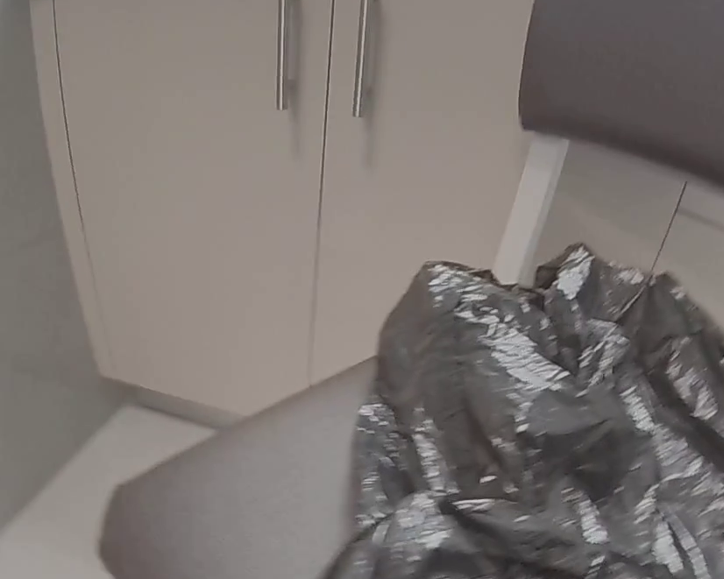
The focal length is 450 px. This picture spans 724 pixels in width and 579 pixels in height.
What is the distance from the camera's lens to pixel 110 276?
651mm

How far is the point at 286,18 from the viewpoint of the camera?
1.509 ft

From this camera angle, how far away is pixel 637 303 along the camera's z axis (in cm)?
25.2

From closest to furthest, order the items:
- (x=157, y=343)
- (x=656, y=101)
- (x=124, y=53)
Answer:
1. (x=656, y=101)
2. (x=124, y=53)
3. (x=157, y=343)

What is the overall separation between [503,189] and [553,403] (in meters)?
0.35

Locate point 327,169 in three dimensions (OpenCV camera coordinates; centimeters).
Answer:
(-3.7, -13.4, 51.7)

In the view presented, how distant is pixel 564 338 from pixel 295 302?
0.41 meters

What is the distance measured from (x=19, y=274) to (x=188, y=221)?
270mm

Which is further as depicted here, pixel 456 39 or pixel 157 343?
pixel 157 343

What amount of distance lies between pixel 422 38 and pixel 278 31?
0.14 metres

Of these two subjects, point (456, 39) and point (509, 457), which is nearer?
point (509, 457)

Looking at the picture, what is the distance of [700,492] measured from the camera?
0.19m

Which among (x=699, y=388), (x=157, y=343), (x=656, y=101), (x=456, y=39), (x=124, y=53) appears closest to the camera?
(x=699, y=388)

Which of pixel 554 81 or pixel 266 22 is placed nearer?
pixel 554 81

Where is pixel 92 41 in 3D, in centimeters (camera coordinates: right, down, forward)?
(-32.1, -33.4, 51.1)

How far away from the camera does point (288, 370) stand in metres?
0.64

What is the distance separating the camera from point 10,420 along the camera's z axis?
0.56 meters

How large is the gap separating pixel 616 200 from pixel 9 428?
2.824ft

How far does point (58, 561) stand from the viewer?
511 millimetres

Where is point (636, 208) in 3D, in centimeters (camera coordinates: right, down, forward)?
(28.2, -9.8, 45.1)

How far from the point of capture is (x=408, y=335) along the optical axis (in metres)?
0.24

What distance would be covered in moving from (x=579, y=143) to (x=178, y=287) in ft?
1.72

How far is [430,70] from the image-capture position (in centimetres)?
45.2
